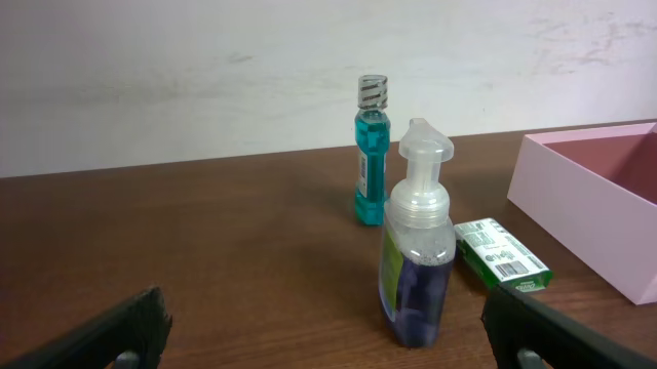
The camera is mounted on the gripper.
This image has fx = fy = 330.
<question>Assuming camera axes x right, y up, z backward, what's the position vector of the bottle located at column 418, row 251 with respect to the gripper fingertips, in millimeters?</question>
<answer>(62, -12, -134)</answer>
